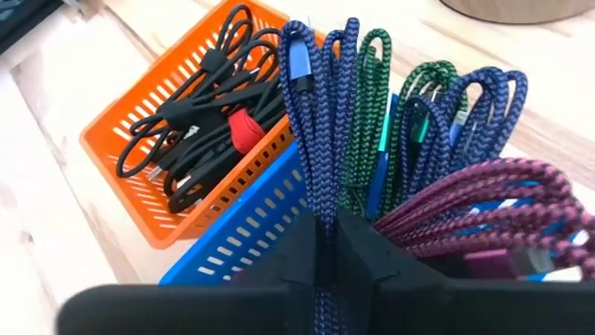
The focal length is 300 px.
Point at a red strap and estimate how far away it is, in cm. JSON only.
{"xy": [246, 130], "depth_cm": 18.0}
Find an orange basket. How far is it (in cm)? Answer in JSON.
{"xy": [164, 227], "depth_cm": 16.8}
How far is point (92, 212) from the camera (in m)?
0.244
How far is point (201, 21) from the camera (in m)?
0.212
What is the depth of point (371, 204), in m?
0.123
